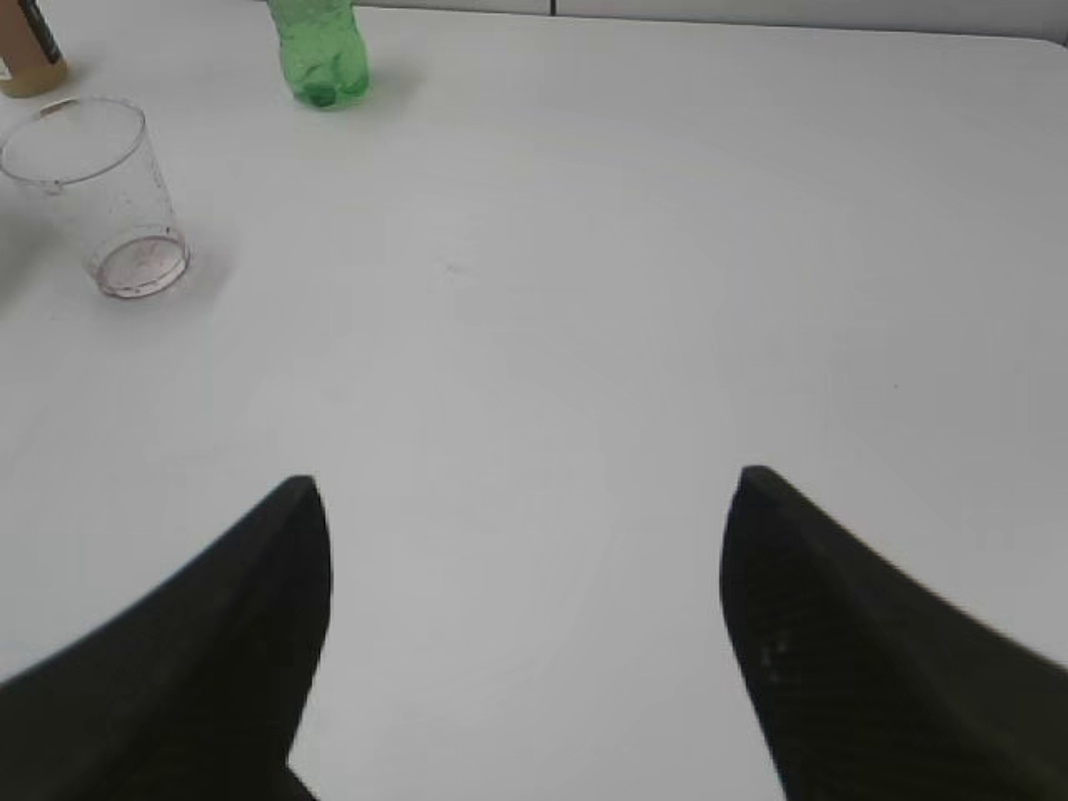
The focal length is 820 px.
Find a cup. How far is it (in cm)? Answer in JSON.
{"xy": [100, 199], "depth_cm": 41.5}
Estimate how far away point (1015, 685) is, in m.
0.070
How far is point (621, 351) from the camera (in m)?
0.432
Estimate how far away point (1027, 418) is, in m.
0.397
